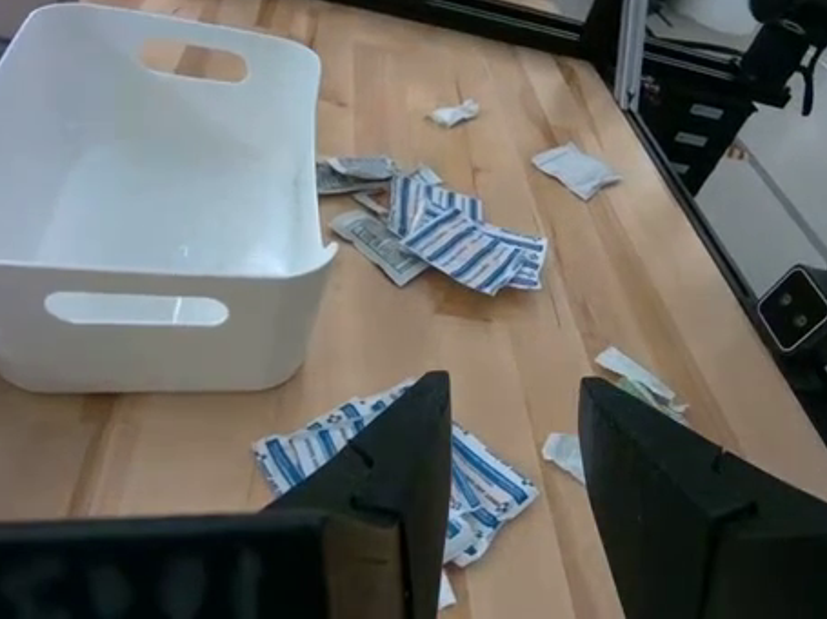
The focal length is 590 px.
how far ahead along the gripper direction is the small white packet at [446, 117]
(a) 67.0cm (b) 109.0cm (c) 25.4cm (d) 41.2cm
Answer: (d)
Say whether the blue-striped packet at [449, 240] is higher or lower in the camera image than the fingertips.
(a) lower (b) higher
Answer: (b)
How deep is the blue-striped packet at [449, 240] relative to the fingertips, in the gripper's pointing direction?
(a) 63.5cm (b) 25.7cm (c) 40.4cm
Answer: (b)
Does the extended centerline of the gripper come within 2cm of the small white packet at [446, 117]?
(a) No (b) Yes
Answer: (a)
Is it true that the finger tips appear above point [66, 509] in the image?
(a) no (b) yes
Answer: (b)
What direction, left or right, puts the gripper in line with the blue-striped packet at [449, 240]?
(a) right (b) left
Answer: (b)
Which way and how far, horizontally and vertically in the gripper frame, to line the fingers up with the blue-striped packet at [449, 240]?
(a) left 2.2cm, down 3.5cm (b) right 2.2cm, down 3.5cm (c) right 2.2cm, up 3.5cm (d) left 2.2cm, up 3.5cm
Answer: (a)
